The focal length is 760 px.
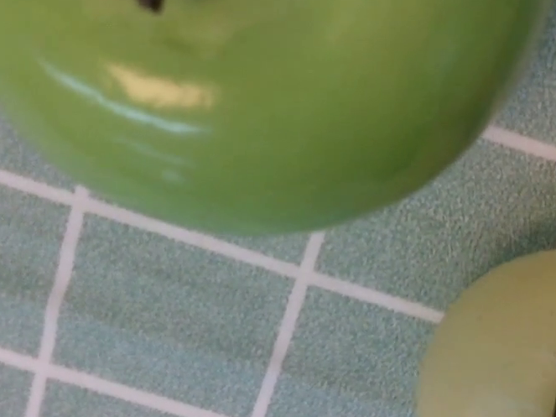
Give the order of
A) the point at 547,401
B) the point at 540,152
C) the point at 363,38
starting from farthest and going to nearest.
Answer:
the point at 540,152 > the point at 547,401 > the point at 363,38

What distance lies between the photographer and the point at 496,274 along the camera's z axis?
12.8cm

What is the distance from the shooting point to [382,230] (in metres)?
0.144

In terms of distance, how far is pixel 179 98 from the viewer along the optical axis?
0.250ft

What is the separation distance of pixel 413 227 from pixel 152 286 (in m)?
0.053

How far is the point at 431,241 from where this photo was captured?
0.143m

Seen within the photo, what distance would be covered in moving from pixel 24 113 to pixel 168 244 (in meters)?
0.065

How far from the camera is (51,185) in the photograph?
14.9 cm

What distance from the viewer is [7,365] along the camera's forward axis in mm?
159

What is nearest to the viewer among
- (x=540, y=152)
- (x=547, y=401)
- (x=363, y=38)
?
(x=363, y=38)

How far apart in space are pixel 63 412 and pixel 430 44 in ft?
0.397

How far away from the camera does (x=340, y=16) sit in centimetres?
7.0

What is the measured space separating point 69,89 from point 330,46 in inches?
1.08

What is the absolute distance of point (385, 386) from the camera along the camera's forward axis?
0.151m

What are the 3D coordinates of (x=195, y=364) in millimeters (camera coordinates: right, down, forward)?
(-17, 32, 154)

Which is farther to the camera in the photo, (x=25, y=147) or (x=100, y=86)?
(x=25, y=147)

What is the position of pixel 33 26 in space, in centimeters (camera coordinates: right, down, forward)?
(-2.4, -1.8, 7.6)

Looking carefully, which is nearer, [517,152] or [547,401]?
[547,401]

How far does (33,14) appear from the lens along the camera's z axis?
0.247ft

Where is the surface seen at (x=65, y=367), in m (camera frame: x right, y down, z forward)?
(-0.044, 0.033, 0.158)

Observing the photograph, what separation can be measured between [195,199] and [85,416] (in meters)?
0.092
